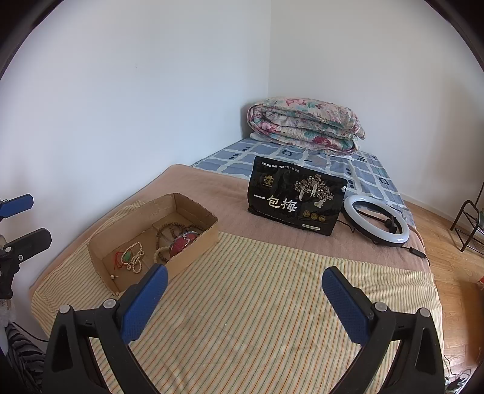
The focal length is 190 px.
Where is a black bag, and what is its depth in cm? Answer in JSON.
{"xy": [288, 193], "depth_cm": 44.3}
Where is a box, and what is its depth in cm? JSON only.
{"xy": [140, 226], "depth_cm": 39.8}
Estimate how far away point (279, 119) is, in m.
1.038
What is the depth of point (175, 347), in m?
0.216
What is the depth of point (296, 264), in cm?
35.9
